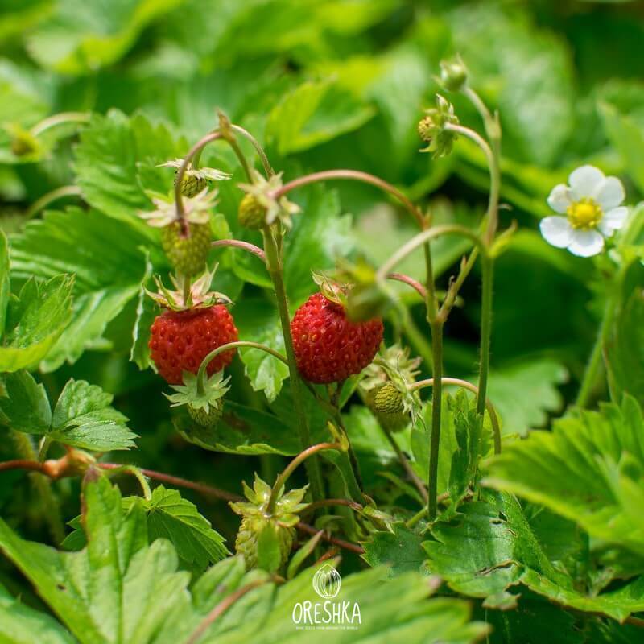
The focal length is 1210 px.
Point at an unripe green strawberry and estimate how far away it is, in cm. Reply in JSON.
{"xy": [266, 520], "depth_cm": 17.6}
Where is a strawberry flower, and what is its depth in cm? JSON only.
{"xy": [584, 212], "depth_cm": 20.1}
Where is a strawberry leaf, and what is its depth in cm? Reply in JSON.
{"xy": [89, 419], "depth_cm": 19.0}
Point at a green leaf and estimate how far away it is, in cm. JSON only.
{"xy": [88, 269], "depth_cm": 22.8}
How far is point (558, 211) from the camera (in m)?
0.206
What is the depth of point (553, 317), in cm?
29.0
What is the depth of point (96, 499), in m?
0.172
